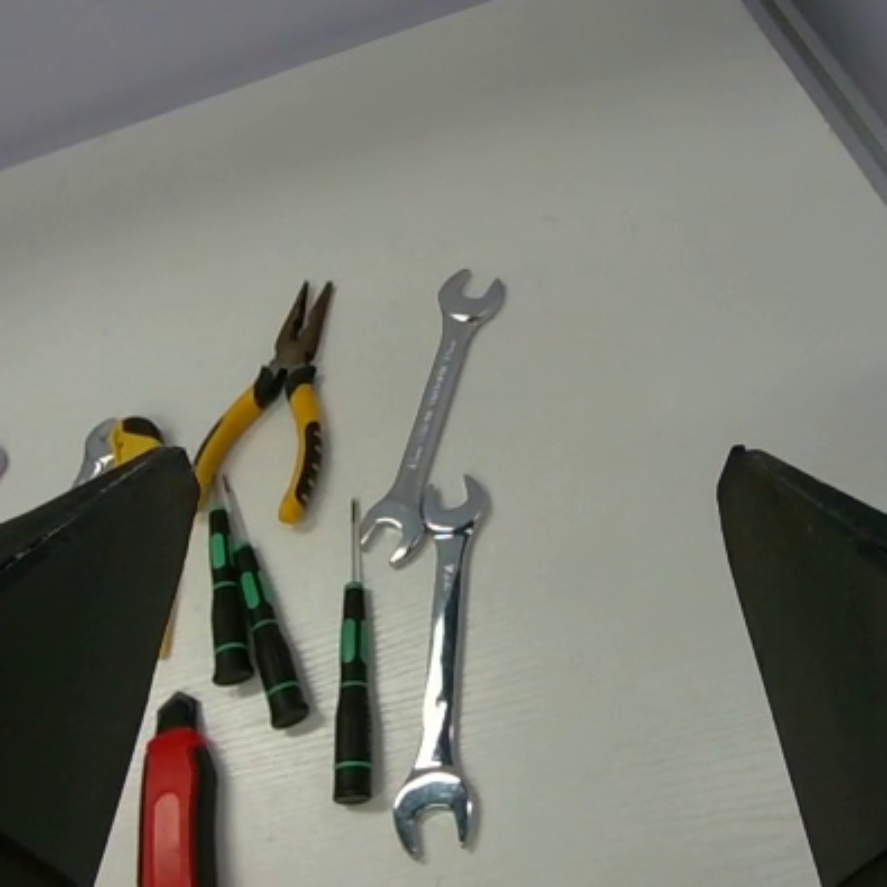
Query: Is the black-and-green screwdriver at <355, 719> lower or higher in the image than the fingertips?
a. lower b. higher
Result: a
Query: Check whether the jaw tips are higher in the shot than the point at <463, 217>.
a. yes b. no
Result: b
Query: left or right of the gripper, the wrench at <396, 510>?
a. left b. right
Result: a
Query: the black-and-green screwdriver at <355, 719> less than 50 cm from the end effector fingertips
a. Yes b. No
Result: a
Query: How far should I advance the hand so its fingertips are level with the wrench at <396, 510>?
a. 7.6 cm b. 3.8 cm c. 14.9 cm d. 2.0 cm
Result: c
